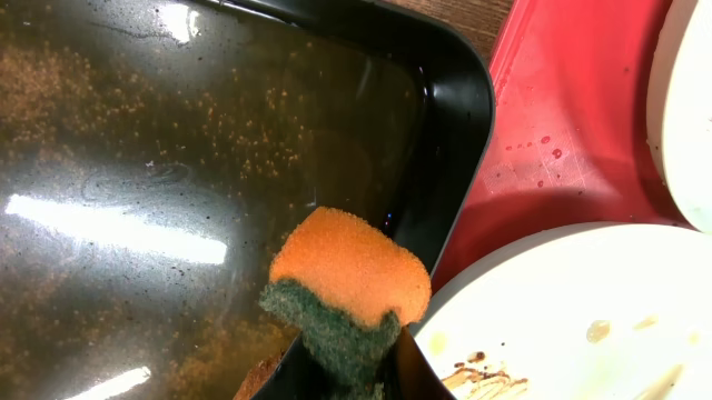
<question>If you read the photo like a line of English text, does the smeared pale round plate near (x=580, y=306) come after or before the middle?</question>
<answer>after</answer>
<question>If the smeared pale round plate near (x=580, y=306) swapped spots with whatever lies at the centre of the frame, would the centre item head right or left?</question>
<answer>right</answer>
